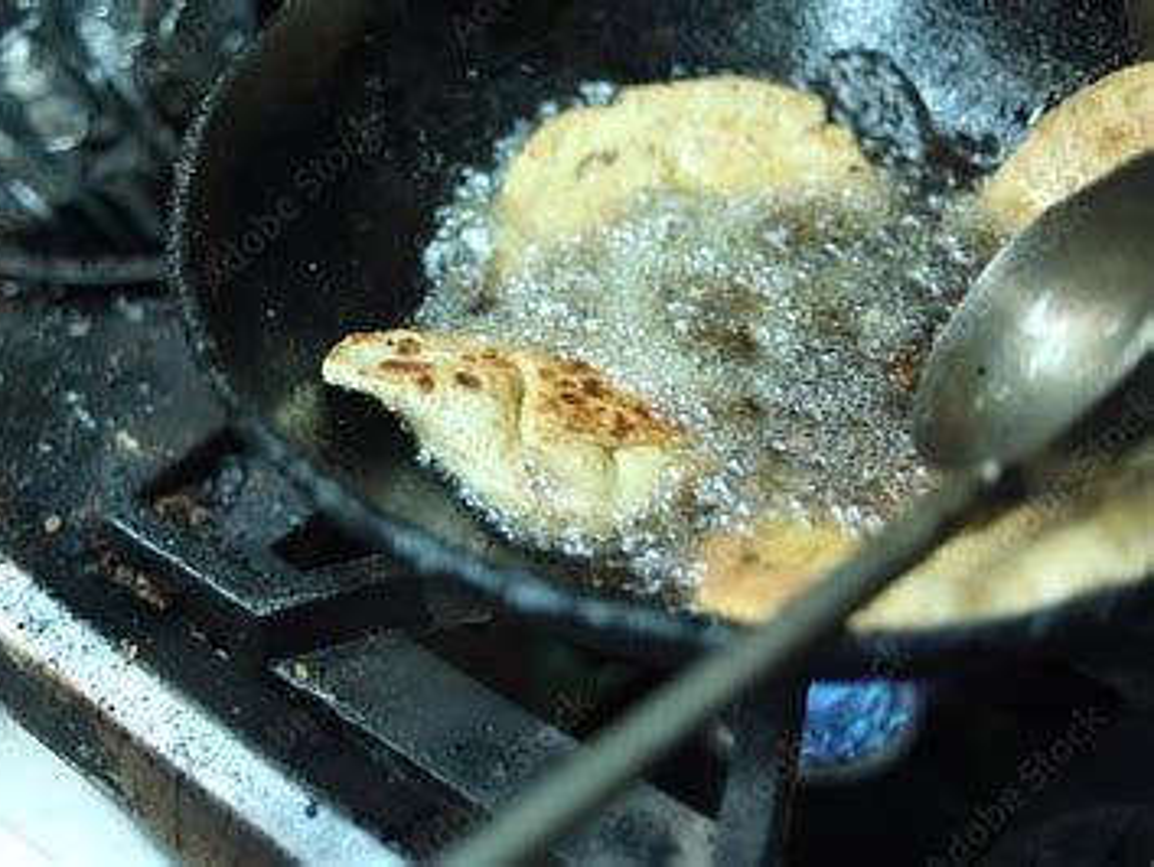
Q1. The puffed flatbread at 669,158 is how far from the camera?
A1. About 91.8 cm

